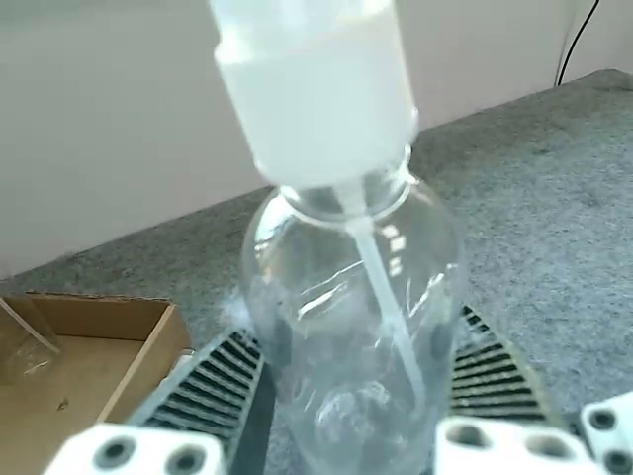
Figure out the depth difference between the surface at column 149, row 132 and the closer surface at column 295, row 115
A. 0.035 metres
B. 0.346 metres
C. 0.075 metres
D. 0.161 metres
B
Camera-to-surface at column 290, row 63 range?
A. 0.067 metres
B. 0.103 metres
A
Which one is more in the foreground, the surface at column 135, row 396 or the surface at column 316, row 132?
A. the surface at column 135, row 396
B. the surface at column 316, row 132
B
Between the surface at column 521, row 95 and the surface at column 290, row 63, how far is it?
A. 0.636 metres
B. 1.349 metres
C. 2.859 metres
A
